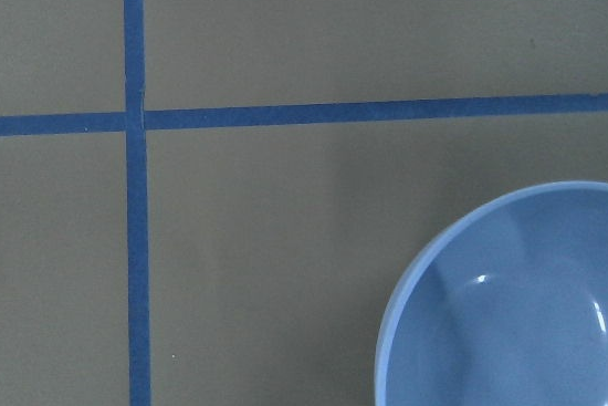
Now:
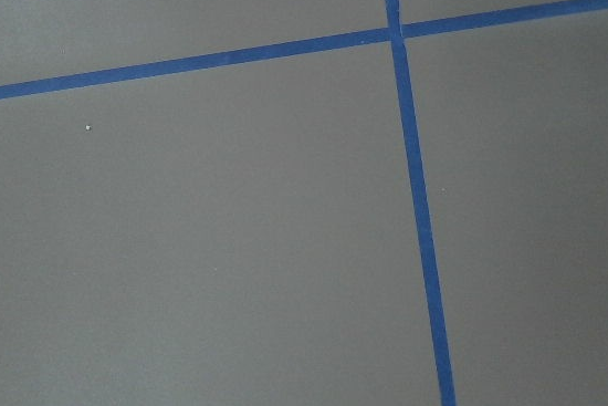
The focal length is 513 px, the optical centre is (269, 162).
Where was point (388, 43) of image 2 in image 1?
[124, 134]
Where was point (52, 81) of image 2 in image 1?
out of view
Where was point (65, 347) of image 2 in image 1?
out of view
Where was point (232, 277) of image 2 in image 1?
out of view
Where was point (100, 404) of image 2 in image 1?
out of view
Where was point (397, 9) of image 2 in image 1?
[143, 87]
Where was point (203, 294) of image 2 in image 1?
out of view
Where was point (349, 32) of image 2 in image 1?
[72, 112]
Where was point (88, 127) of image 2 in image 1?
out of view
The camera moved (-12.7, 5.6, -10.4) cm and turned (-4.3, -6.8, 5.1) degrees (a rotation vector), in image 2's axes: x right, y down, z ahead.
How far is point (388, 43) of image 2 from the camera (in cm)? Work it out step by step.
Match in image 1: (124, 134)
Lens distortion: small
Without the rotation = (124, 134) rotated by (4.3, 6.8, -5.1) degrees = (184, 107)
Disparity in x = 184 - 388 = -204 px
Pixels from centre = 184 - 269 = -85 px
Depth = (focal length * move right - pixels from centre * move ahead) / disparity = (513 * (-12.7) - (-85) * (-10.4)) / (-204) = (-6515.1 - 884) / (-204) = -7399.1 / (-204) = 36.3 cm
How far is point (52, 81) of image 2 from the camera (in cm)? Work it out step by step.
Match in image 1: out of view, so can't triangulate
Depth by eye ~ 38.6 cm
